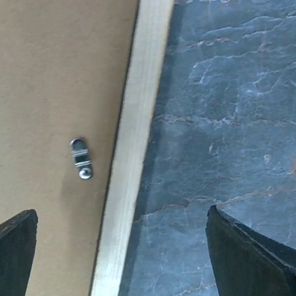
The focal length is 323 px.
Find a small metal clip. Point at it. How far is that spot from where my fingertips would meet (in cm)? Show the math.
Where the fingertips would meet: pixel (120, 216), depth ≈ 15.0 cm
Small metal clip: pixel (82, 158), depth ≈ 18.1 cm
Ahead = object depth − fingertip depth = 18.1 − 15.0 = 3.1 cm
Right of the fingertips ≈ -2.2 cm
Down from the fingertips ≈ -2.9 cm
Total distance = √(ahead² + right² + down²) = √(3.1² + (-2.2)² + (-2.9)²) = 4.8 cm
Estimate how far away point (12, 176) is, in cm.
18.3
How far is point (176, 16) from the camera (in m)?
0.162
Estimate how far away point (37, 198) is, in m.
0.188
